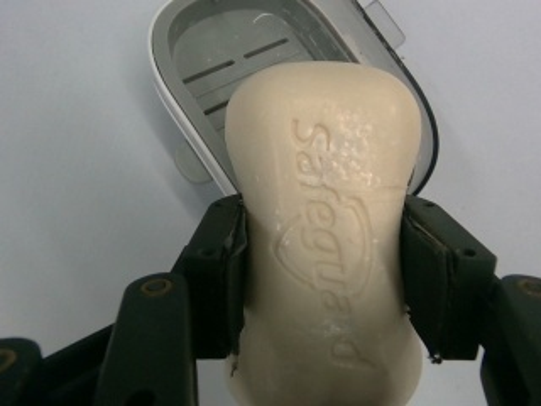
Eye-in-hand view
Let me check the distance from the soap dish at (212, 51) to the spot at pixel (26, 107). Measure in cm. Leave out the unit. 9.8
Need depth of the soap dish at (212, 51) from the camera. Measure in cm. Leave out the unit. 17.5
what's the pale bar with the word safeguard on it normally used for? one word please washing
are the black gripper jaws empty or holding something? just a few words holding something
In this picture, how far from the camera is the spot at pixel (386, 307) in cm? Leave out the unit. 8.3
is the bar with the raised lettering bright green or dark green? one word cream
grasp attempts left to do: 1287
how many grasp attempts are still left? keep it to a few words 1287 grasp attempts
Depth to the spot at pixel (9, 58), please. Measure in cm. Leave out the unit. 19.2
